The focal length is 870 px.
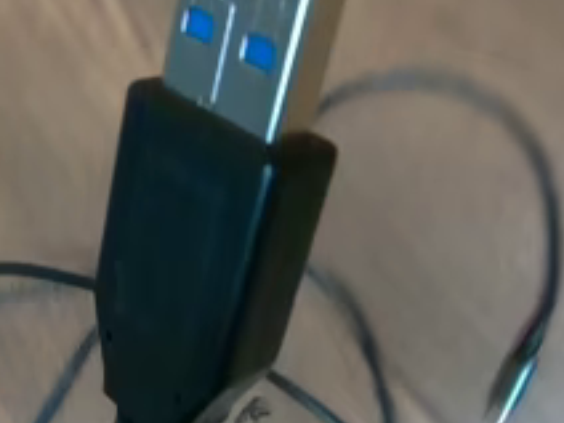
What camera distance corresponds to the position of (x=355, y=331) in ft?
1.30

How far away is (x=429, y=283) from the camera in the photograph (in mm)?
399

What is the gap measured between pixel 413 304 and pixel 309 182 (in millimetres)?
323

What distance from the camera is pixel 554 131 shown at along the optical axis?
1.343ft

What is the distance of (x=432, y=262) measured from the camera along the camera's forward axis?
1.315ft

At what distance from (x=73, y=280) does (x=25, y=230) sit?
3.8 centimetres

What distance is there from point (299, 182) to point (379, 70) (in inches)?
13.96

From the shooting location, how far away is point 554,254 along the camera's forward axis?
1.300 feet

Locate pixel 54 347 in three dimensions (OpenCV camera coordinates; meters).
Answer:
(-0.110, 0.066, 0.410)

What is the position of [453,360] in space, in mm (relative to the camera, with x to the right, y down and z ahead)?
(73, 64, 390)

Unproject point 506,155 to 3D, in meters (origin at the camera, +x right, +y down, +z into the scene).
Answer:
(0.100, -0.026, 0.409)

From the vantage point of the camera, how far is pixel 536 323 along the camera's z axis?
39.0 cm

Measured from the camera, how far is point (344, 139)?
419 millimetres

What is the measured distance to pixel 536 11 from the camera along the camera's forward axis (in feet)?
1.39

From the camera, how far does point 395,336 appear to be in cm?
39.5
